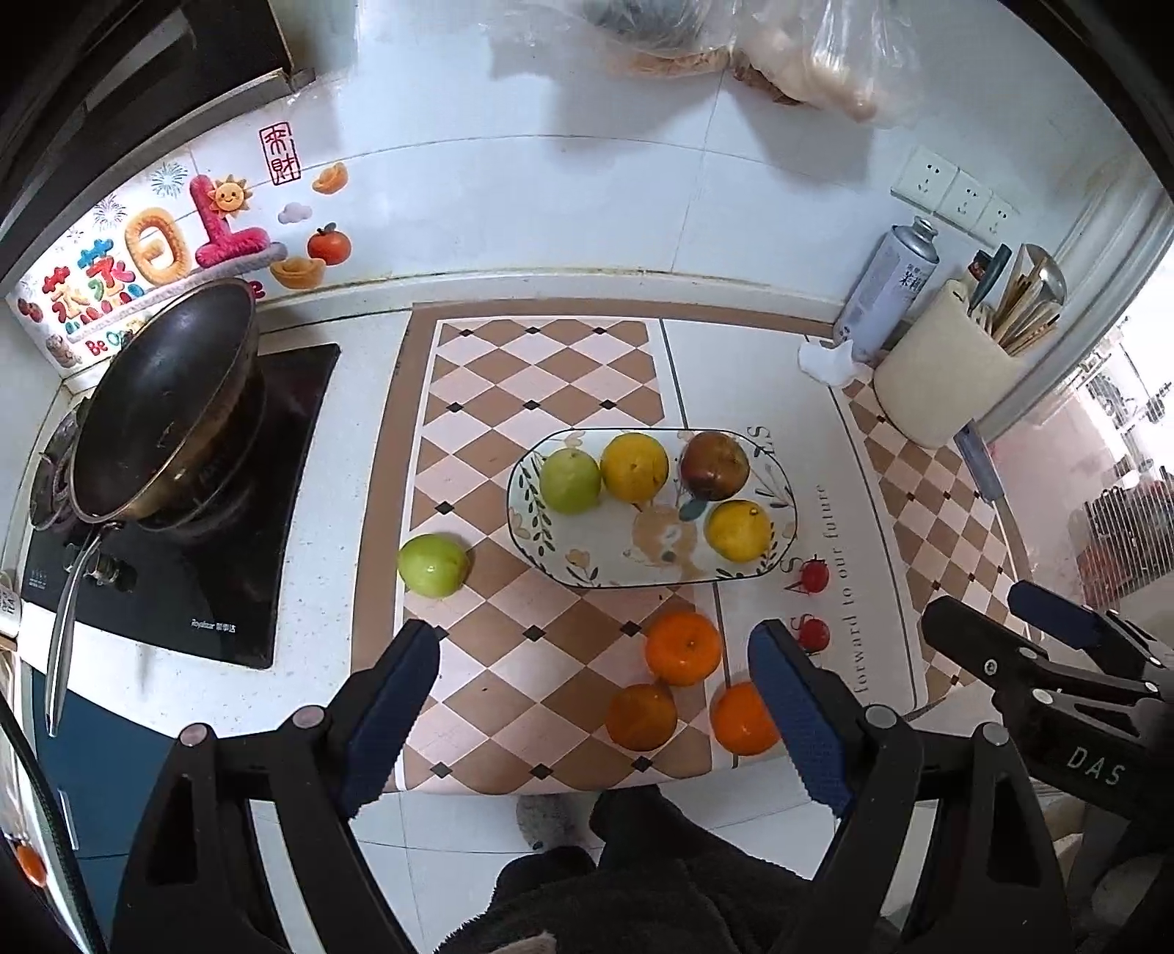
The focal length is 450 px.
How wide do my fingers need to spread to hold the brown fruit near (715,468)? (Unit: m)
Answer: 0.063 metres
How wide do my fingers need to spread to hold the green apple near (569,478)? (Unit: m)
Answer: 0.052 metres
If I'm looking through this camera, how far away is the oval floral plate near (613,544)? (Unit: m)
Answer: 0.407 metres
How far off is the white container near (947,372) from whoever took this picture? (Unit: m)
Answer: 0.414 metres
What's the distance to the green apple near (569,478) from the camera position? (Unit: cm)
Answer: 37.2 centimetres
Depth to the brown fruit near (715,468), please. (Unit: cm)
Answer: 39.0 centimetres
